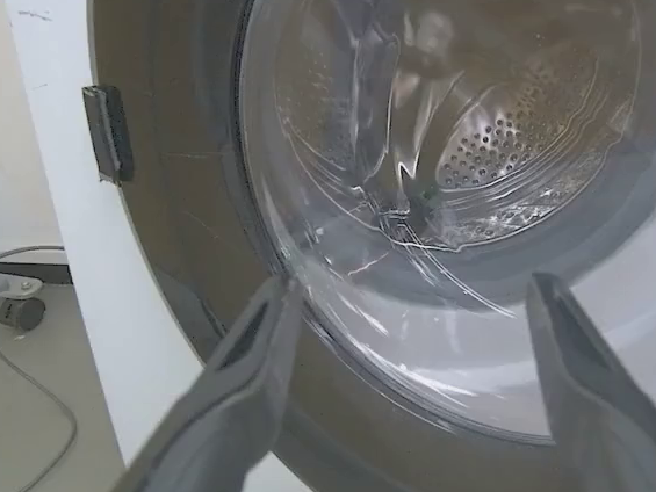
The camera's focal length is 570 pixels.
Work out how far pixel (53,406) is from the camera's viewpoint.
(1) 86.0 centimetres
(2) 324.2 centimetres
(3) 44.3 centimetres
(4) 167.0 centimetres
1
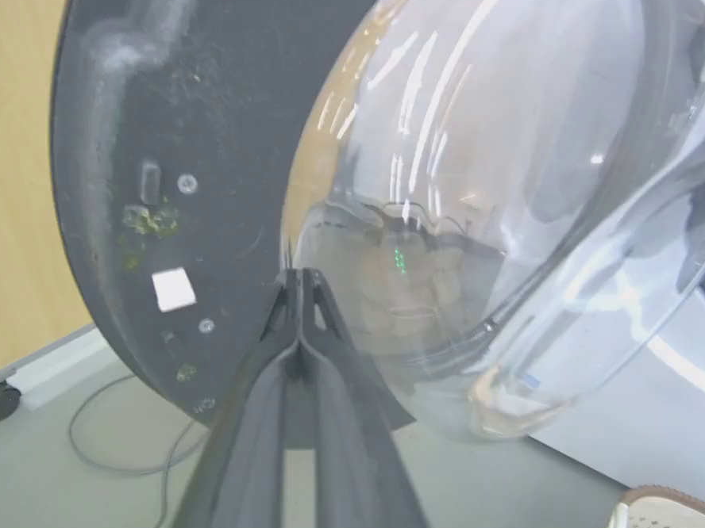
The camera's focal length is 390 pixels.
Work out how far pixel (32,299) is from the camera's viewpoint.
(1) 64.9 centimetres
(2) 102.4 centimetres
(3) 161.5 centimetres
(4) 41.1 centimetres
1
